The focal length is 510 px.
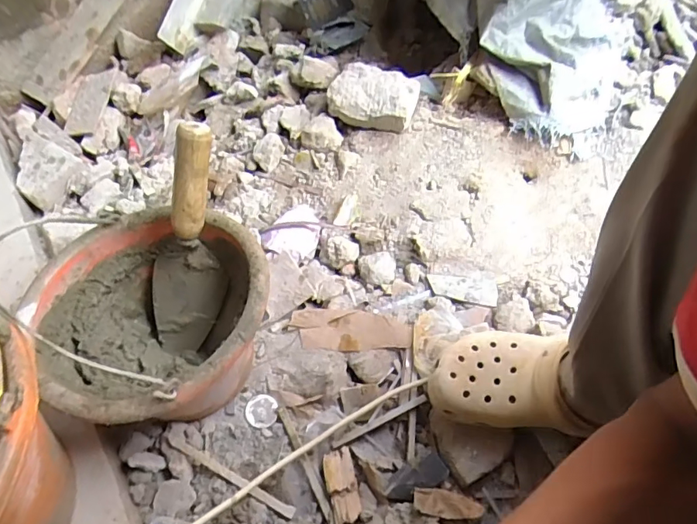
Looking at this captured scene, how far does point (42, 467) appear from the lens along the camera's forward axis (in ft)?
1.374

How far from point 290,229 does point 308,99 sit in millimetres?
286

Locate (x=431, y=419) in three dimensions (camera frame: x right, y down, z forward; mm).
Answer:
(96, 181, 583)

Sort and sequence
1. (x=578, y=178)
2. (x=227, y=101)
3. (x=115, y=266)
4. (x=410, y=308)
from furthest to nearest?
(x=227, y=101), (x=578, y=178), (x=410, y=308), (x=115, y=266)

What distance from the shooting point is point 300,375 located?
2.084 ft

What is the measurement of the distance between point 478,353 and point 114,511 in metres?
0.407

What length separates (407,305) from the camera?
689mm

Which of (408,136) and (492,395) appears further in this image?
(408,136)

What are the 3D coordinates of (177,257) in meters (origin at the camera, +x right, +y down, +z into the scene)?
(-0.206, -0.005, 0.613)

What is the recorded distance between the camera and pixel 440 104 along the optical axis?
839 mm

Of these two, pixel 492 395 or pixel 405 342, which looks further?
pixel 405 342

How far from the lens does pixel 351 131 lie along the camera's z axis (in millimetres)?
841

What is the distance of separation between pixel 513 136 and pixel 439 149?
114 millimetres

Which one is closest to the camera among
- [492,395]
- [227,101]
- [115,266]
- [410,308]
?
[492,395]

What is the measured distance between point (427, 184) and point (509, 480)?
417 millimetres

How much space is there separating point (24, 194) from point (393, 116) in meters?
0.613

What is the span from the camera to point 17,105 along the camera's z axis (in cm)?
100.9

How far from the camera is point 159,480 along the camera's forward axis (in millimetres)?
564

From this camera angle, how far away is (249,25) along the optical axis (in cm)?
105.5

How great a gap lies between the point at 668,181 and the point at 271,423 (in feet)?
1.558

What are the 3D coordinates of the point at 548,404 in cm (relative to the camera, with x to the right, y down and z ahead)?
(20.5, 14.5, 51.8)

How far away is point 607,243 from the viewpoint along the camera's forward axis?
0.384 metres

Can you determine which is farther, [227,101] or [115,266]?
[227,101]
